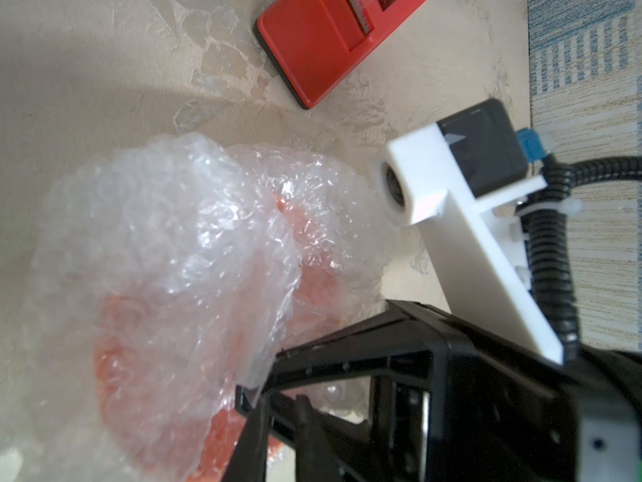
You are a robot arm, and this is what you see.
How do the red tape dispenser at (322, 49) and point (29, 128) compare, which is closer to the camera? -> point (29, 128)
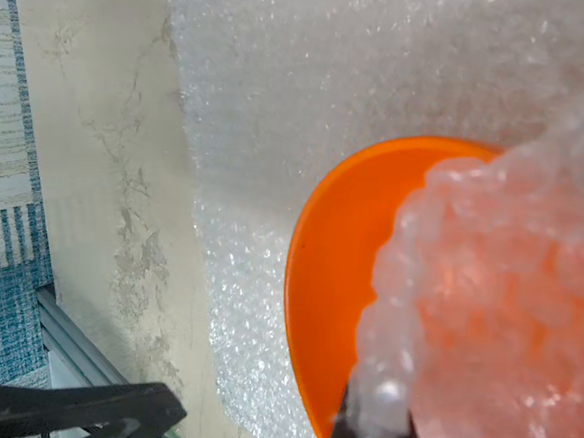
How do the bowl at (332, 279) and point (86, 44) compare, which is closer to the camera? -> the bowl at (332, 279)
